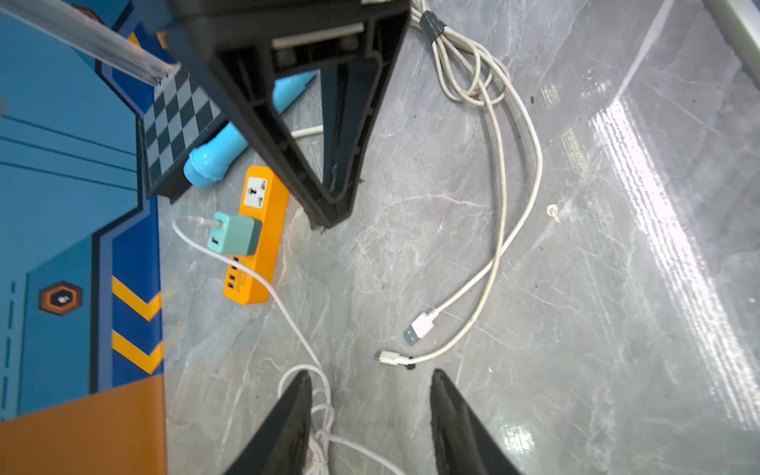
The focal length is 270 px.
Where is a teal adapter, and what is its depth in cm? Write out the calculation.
Location: (233, 240)
Edge pixels: (229, 254), (239, 215)
Span in pixels = sqrt((239 - 229)^2 + (254 - 215)^2) = 40 px
Physical span ≈ 4.1 cm
Depth = focal length * physical span / span in pixels = 270 * 4.1 / 40 = 27.7 cm
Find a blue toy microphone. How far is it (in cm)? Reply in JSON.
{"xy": [209, 160], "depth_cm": 37.2}
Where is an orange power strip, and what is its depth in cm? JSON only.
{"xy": [265, 195], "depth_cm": 31.9}
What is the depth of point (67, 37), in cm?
48.3
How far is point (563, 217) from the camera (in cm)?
20.5
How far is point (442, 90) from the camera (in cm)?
26.1
